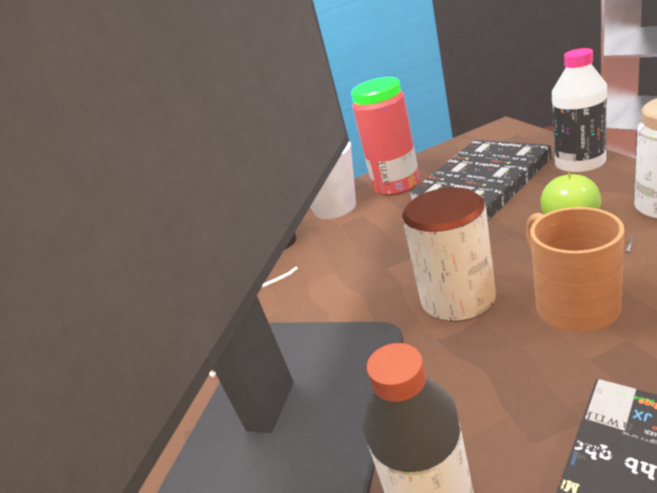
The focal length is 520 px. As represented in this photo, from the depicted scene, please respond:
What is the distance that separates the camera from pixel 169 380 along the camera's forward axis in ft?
0.987

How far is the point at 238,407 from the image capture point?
0.420 m

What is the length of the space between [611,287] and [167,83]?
1.217 feet

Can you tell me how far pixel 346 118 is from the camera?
1.015m

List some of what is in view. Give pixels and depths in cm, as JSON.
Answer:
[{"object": "bottle", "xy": [580, 114], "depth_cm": 62.7}, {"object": "jar", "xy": [385, 135], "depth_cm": 69.4}, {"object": "mug", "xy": [577, 275], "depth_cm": 41.5}]

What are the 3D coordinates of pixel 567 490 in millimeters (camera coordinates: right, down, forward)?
(147, 150, 318)

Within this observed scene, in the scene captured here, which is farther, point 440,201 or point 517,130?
point 517,130

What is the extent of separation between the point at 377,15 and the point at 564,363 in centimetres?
74.9

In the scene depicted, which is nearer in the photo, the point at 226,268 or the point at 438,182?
the point at 226,268

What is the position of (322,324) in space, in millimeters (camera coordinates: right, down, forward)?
(-6, 79, 529)

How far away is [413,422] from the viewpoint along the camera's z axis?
0.907 ft

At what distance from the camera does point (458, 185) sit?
678 mm

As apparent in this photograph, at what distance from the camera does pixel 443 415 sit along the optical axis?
284mm

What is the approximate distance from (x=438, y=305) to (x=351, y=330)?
8.8 centimetres

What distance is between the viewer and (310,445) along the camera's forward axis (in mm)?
407

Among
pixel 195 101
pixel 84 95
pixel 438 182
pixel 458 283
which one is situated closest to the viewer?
pixel 84 95

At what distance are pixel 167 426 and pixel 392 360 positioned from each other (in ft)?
0.441

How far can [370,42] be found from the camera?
96.7 cm
